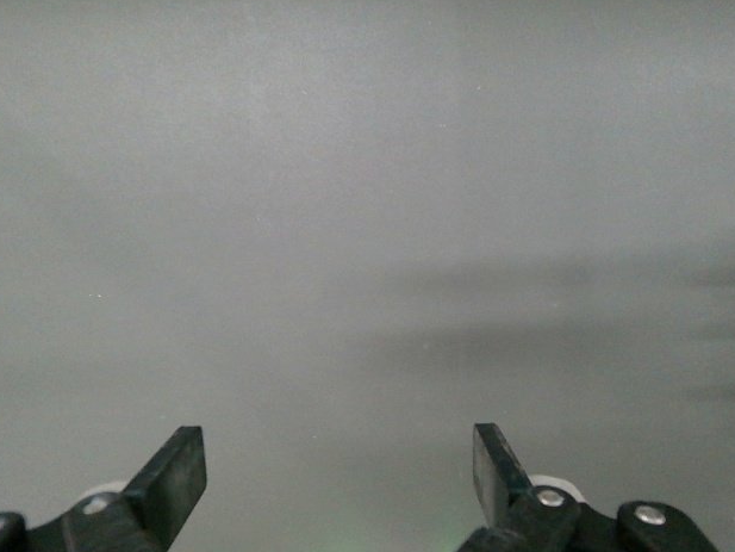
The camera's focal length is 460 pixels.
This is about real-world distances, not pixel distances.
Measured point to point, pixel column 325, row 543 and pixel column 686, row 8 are 74.4 cm apart.
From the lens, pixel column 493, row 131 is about 48.8 cm away.
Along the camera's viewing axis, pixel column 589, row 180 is 49.7 cm out.
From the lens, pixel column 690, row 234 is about 50.8 cm away.
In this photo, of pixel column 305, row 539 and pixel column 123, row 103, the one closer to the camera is pixel column 123, row 103.
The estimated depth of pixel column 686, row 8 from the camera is 45.6 cm.
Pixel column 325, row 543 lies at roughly 61.4 cm from the camera.
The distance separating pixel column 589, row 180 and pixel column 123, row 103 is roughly 50.6 cm.
